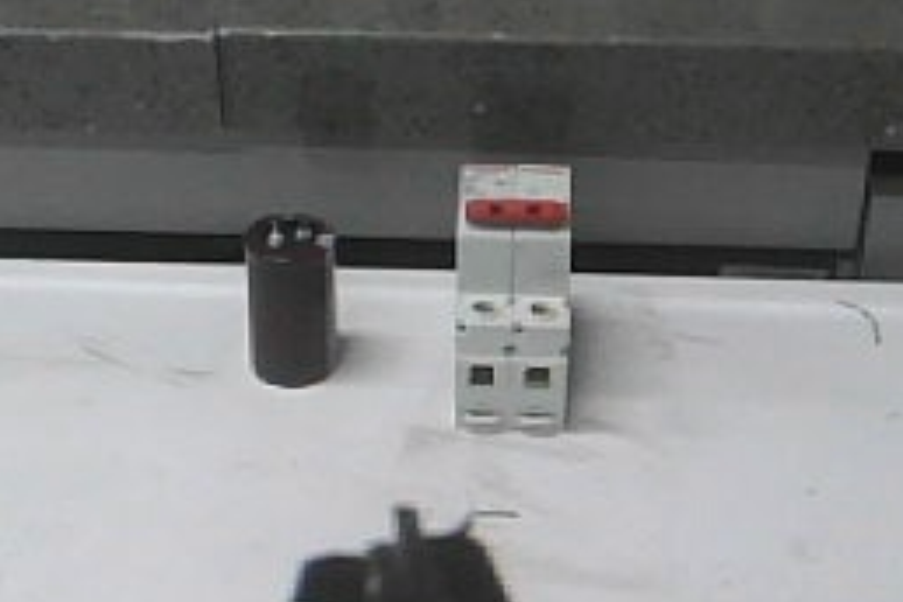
### Any idea how wide the breaker is?
A) 11.8 centimeters
B) 5.1 centimeters
C) 3.4 centimeters
D) 7.8 centimeters
C

### Depth estimate for the breaker, please.
A) 52.7 centimeters
B) 17.6 centimeters
C) 30.5 centimeters
D) 91.1 centimeters
A

### Could you tell me how long the breaker is in the real world?
A) 8.4 centimeters
B) 3.0 centimeters
C) 5.0 centimeters
D) 1.8 centimeters
A

